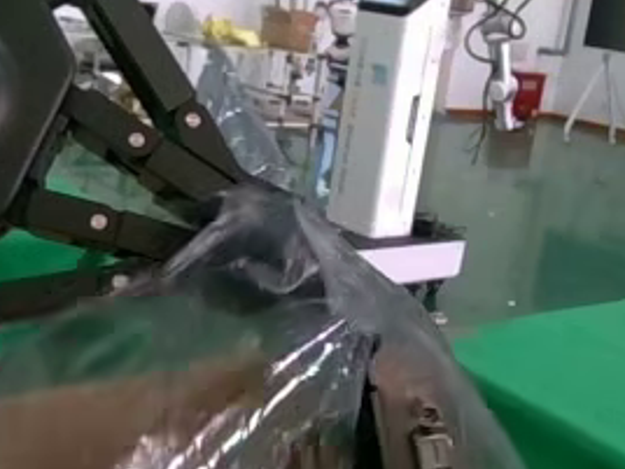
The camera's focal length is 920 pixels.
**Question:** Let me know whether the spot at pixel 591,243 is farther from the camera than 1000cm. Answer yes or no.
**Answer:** no

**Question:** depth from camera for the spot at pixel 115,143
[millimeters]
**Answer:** ~241mm

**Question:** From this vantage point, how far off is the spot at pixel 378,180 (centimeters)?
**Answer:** ~325.4cm

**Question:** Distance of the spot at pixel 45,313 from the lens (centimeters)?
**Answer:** ~22.6cm

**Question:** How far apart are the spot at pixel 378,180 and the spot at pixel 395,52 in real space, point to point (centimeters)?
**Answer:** ~45.6cm

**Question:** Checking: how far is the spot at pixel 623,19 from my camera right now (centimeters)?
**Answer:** ~711.0cm

